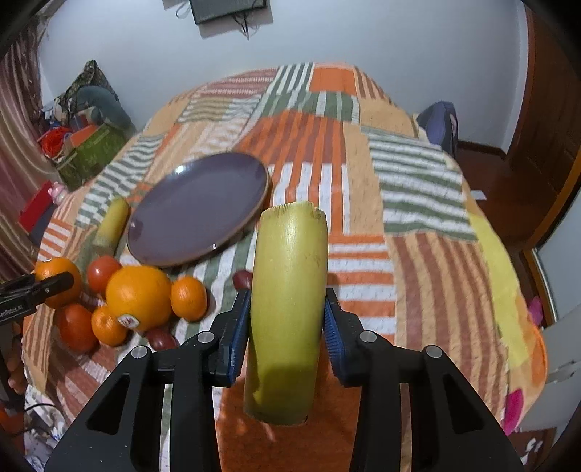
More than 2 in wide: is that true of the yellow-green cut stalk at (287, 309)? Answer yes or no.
no
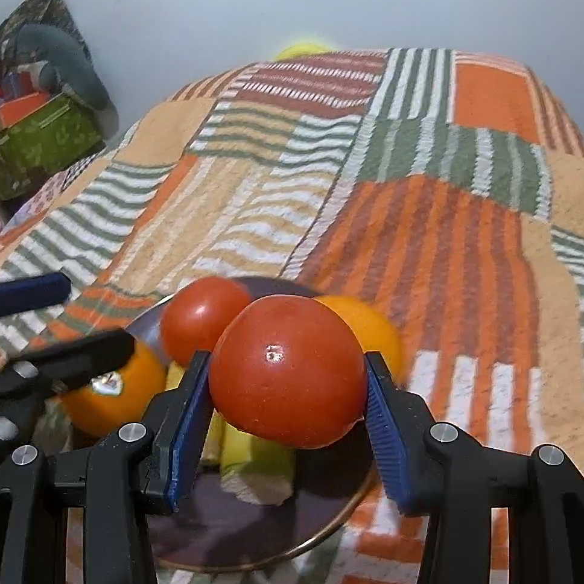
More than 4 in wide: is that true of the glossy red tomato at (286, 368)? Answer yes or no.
no
